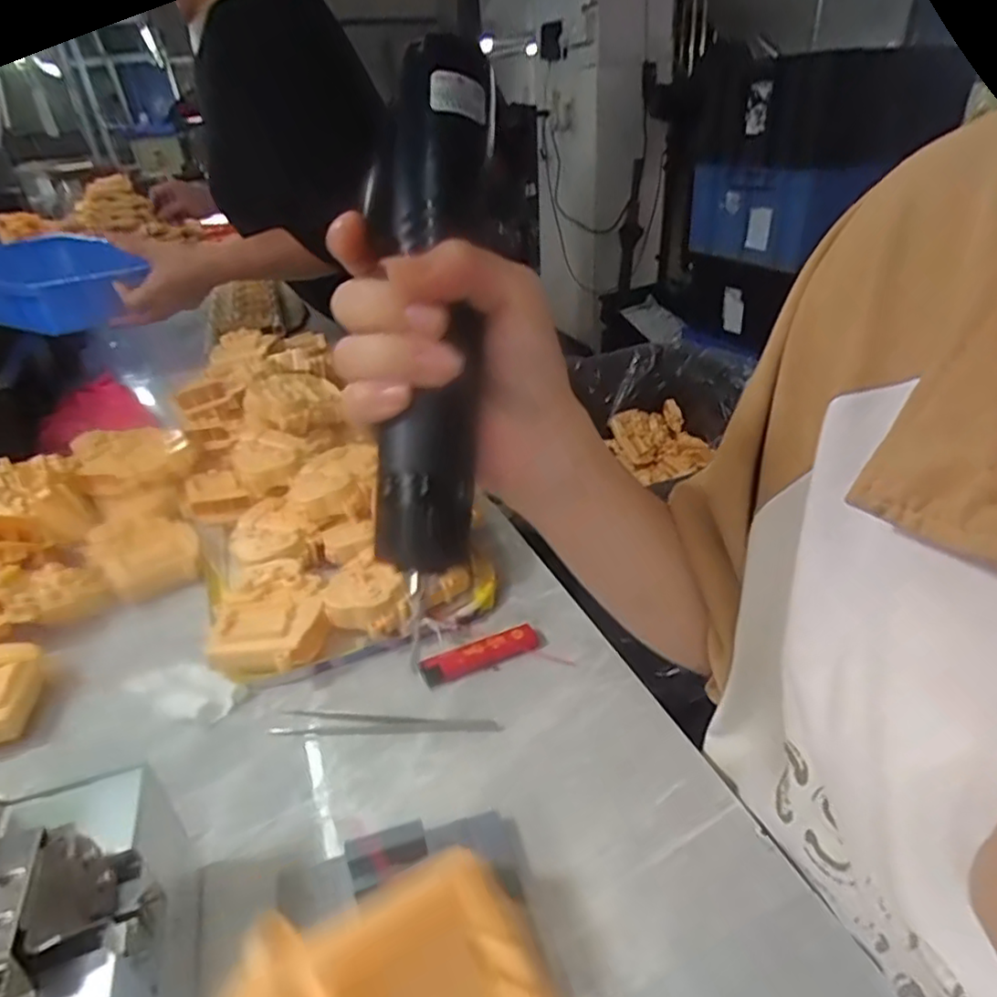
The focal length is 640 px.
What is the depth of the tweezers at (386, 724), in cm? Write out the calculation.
Edges: (273, 727), (501, 727)
Physical size parallel to the image plane ≈ 13.6 cm
Apparent size = 501 - 273 = 228 px
Depth = focal length * physical size / apparent size = 640 * 13.6 / 228 = 38.2 cm
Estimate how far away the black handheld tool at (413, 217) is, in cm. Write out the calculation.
Edges: (436, 33), (410, 574)
Physical size parallel to the image plane ≈ 19.7 cm
Apparent size = sqrt((436 - 410)^2 + (574 - 33)^2) = 542 px
Depth = focal length * physical size / apparent size = 640 * 19.7 / 542 = 23.3 cm
